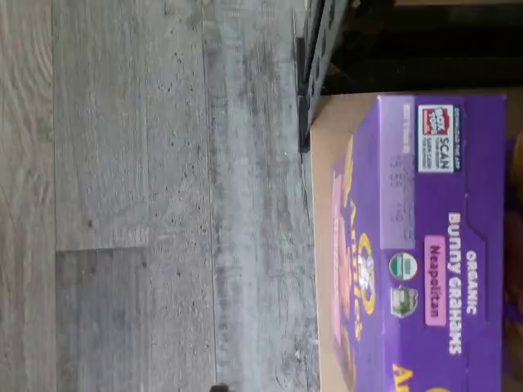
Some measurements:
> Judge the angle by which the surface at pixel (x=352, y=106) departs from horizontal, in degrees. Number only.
4
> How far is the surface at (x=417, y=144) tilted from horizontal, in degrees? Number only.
7
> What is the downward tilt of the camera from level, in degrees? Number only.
84
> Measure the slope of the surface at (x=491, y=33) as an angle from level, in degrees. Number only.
17
